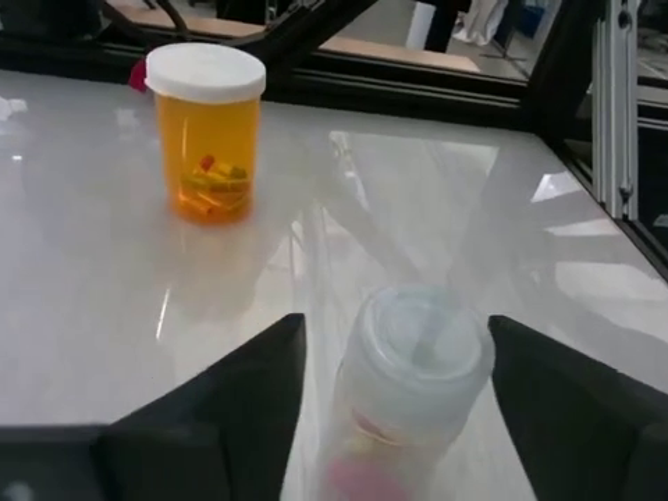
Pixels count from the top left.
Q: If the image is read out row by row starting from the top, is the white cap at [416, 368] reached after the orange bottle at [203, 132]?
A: yes
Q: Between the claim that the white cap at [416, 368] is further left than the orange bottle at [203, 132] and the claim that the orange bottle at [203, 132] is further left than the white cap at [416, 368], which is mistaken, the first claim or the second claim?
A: the first claim
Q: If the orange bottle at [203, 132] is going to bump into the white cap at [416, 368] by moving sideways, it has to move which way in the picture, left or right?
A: right
